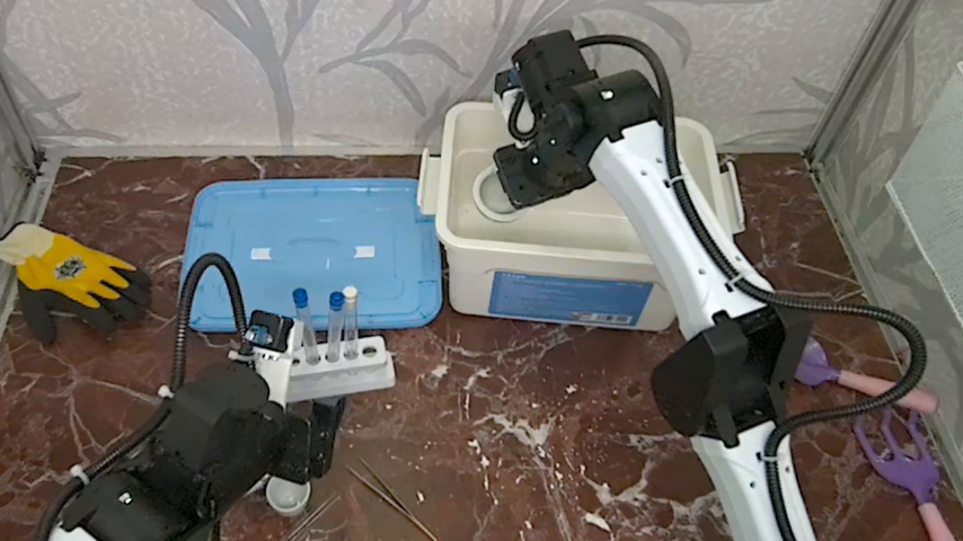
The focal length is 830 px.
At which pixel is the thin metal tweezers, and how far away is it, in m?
(385, 491), 0.903 m
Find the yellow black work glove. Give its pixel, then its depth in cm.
(60, 281), 106.5 cm
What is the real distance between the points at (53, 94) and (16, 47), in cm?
9.1
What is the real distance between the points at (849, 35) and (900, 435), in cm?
53.6
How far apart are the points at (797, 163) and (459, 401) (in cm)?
66.6
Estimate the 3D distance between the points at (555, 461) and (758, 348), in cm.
32.4
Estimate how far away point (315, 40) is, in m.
1.145
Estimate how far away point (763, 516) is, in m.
0.667
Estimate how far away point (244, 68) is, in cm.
117.8
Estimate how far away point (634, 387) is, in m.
1.002
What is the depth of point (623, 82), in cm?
72.5
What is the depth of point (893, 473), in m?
0.927
